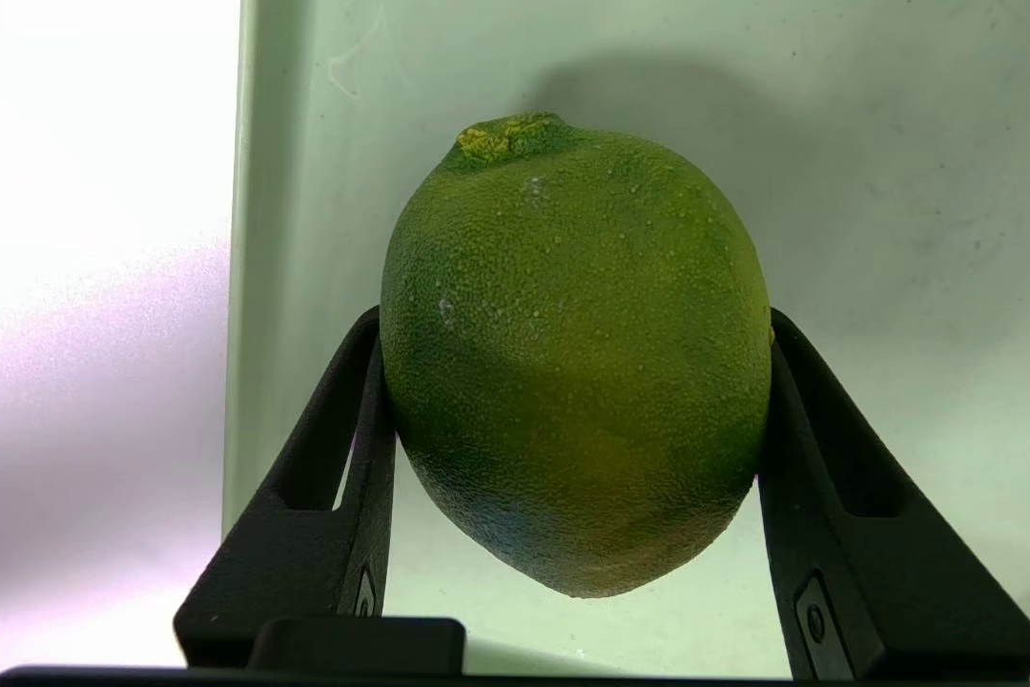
[request] Width of the fruit please.
A: 0.131 m
B: 0.059 m
[reply] B: 0.059 m
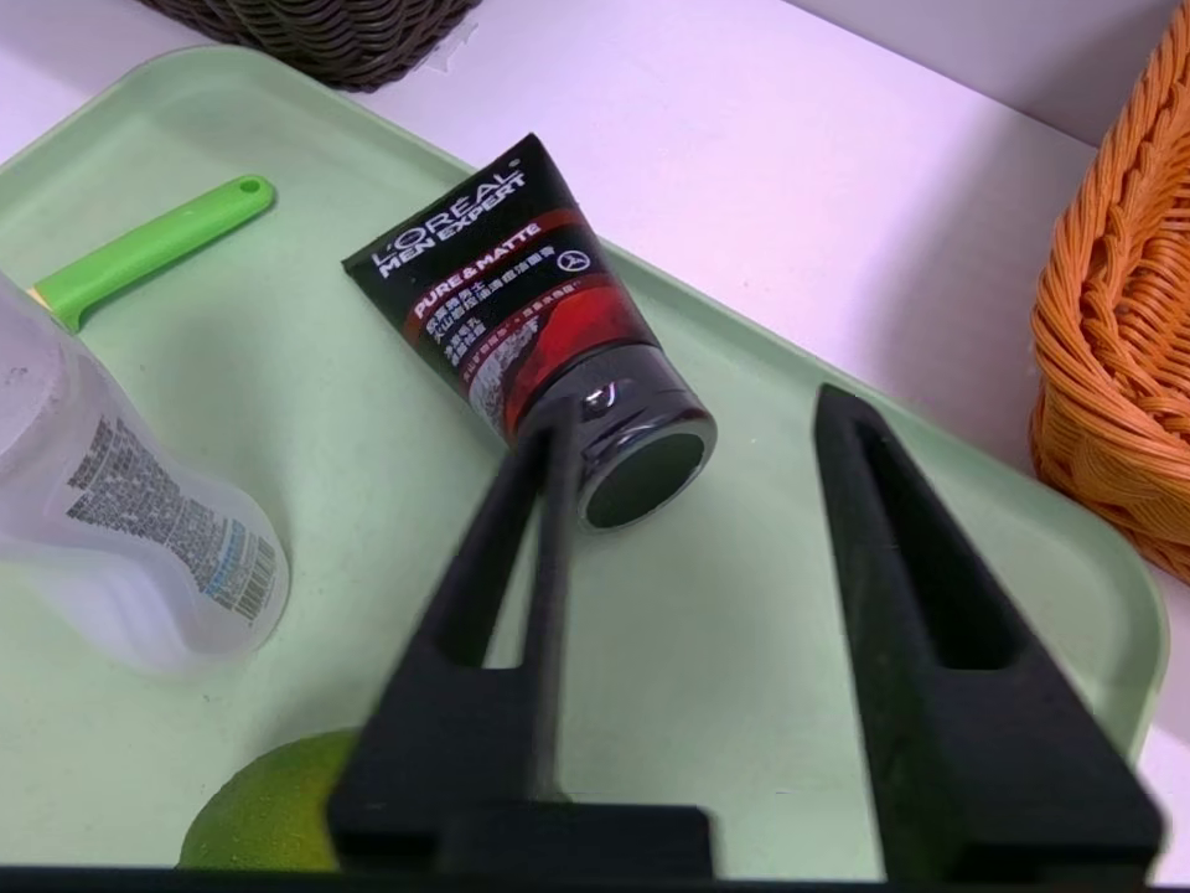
[request] Width of the black face-wash tube please.
A: 0.052 m
B: 0.036 m
[reply] A: 0.052 m
